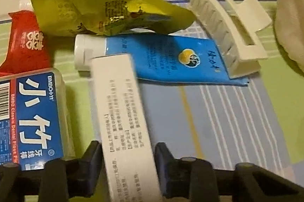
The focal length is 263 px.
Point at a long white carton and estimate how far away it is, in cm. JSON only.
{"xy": [124, 121], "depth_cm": 14.5}
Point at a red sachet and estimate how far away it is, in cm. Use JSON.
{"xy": [27, 46], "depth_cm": 18.9}
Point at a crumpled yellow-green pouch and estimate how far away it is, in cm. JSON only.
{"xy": [101, 15], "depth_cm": 17.3}
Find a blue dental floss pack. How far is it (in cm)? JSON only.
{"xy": [25, 123], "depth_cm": 15.3}
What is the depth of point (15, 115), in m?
0.15
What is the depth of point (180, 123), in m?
0.19
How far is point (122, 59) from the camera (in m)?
0.17
